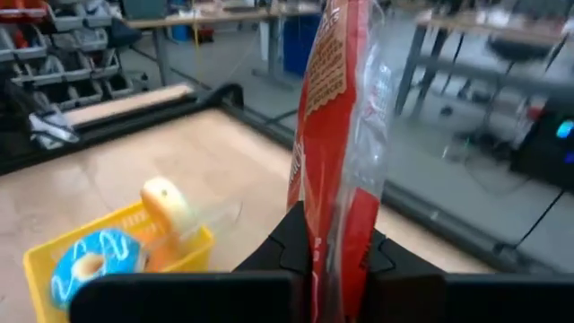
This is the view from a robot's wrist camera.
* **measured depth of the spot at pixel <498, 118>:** 262 centimeters
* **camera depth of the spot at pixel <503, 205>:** 176 centimeters
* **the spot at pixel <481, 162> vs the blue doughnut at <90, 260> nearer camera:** the blue doughnut at <90, 260>
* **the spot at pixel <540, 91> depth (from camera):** 203 centimeters
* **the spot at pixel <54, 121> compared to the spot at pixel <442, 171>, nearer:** the spot at pixel <54, 121>
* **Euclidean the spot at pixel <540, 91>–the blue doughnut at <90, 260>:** 271 centimeters
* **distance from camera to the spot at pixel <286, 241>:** 7 centimeters
